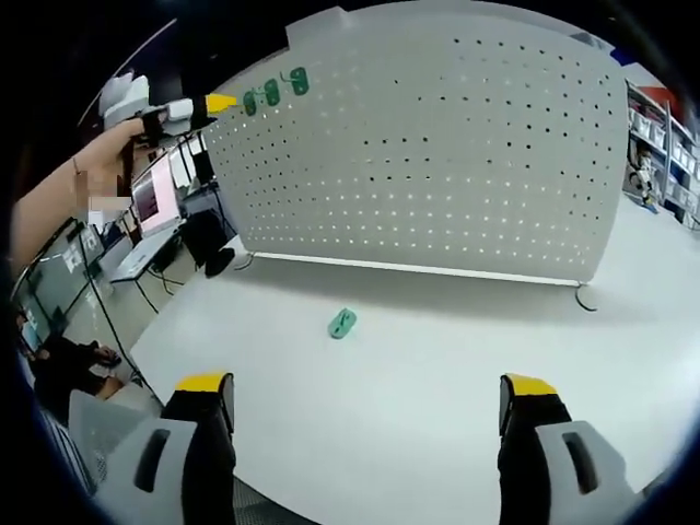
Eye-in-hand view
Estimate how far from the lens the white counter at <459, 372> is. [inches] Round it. 9
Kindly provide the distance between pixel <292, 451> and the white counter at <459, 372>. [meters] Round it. 0.20
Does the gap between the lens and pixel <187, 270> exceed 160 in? No.
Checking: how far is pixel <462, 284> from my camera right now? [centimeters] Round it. 33
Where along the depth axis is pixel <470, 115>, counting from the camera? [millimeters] 200
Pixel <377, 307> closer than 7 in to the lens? No.
